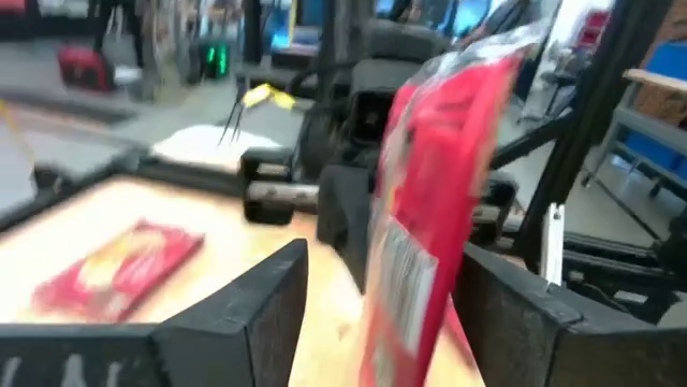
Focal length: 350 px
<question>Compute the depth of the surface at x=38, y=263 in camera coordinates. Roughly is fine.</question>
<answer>The surface at x=38, y=263 sits about 42 cm away.</answer>
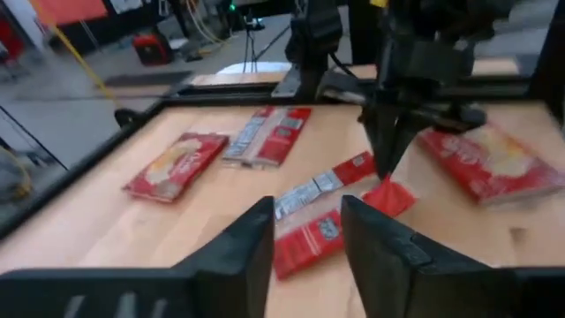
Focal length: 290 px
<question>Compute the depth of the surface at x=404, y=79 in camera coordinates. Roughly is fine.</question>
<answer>The surface at x=404, y=79 sits about 28 cm away.</answer>
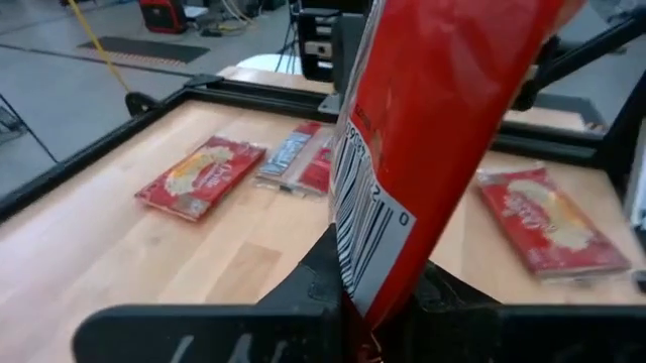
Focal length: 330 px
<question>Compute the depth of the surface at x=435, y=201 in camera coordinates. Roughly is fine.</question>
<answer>The surface at x=435, y=201 sits about 6 cm away.</answer>
